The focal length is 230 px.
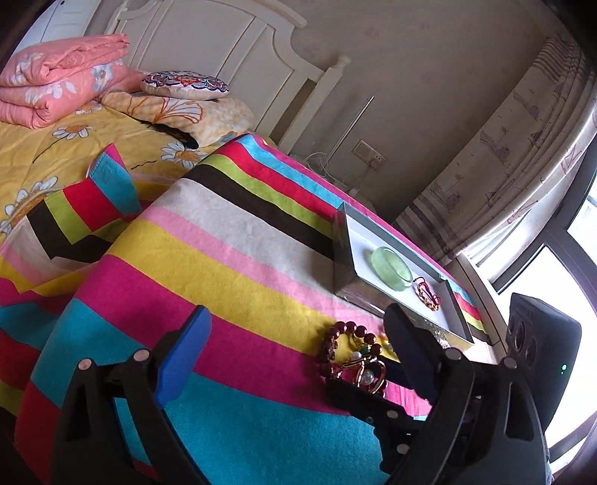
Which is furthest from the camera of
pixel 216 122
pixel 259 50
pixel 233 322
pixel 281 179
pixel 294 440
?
pixel 259 50

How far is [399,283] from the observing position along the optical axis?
29.6cm

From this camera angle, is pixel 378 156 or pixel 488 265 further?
pixel 378 156

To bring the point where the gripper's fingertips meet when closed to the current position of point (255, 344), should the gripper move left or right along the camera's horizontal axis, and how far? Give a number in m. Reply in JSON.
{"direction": "left", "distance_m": 0.028}

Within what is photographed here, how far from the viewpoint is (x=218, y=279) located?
16.4 centimetres

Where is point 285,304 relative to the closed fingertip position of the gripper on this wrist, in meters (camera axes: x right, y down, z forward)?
(-0.010, 0.014, 0.054)

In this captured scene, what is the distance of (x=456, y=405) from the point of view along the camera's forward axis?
0.142 feet

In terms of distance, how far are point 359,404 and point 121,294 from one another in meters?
0.162

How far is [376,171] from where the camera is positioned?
3.684ft

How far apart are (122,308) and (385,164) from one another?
1.236 meters

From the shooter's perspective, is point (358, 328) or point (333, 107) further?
point (333, 107)

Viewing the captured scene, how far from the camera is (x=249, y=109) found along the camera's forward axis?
0.923 metres

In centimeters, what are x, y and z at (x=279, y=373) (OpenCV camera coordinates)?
(-1.2, 8.5, 13.7)

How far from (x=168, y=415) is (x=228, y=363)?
0.170 ft

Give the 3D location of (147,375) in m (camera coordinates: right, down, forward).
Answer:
(-0.052, 0.044, 0.057)

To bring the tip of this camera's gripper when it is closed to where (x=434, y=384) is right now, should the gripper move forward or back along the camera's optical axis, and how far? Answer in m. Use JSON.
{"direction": "back", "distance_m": 0.070}

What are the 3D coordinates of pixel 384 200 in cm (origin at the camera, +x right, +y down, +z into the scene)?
(48.7, -25.6, 121.2)

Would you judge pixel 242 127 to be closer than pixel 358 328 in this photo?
No

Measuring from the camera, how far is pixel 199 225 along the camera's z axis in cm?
19.2

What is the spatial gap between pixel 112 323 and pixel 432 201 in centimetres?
107.5

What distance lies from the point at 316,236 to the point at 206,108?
686 mm

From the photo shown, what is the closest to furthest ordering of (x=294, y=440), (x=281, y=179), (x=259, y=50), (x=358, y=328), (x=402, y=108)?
(x=294, y=440), (x=358, y=328), (x=281, y=179), (x=259, y=50), (x=402, y=108)

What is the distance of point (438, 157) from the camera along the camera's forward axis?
1.026 meters

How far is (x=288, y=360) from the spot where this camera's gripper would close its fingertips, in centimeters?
5.0

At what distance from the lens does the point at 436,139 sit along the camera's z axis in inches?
38.18

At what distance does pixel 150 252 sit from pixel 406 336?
0.169m

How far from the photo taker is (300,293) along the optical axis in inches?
8.02
